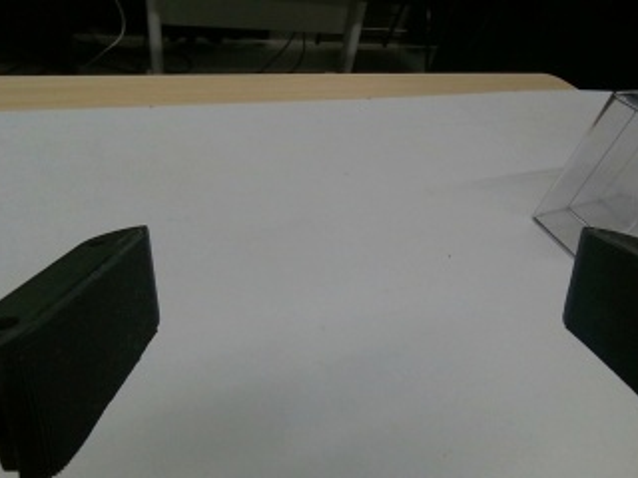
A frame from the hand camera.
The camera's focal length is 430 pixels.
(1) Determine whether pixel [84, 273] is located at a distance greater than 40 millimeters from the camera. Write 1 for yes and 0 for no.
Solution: 1
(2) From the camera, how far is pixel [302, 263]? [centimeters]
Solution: 25.3
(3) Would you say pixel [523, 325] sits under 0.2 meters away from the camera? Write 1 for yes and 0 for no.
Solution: 0
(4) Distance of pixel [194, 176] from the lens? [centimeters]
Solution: 29.4
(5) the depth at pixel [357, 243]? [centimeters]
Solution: 27.4
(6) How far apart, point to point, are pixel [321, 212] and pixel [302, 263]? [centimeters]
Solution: 5.1
